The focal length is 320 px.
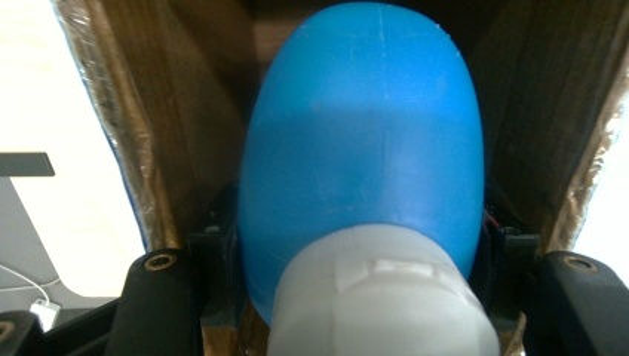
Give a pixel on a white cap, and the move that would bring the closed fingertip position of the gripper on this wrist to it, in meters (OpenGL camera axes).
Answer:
(381, 295), offset (0.001, -0.011, 0.062)

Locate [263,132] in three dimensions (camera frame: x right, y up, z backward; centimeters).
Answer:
(-1.1, 1.0, -7.0)

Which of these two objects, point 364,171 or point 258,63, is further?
point 258,63

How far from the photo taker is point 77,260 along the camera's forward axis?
11.76 inches

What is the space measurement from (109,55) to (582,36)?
0.297 feet

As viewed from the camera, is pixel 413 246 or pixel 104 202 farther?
pixel 104 202

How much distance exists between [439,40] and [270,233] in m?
0.056

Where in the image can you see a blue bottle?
(364, 140)

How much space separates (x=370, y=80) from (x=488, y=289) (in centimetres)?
5.4

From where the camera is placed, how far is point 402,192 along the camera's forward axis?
0.065 m

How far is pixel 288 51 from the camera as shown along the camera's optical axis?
71mm

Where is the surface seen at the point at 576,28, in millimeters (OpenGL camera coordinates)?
(53, 31, -65)

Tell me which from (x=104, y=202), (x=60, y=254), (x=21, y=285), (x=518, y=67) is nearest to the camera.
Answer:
(x=518, y=67)

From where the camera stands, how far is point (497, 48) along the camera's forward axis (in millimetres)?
94

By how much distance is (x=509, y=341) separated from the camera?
75mm

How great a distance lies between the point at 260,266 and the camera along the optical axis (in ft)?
0.245

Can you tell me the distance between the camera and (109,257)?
29.1cm

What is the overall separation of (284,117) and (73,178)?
0.879 feet

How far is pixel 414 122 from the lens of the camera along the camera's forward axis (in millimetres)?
65
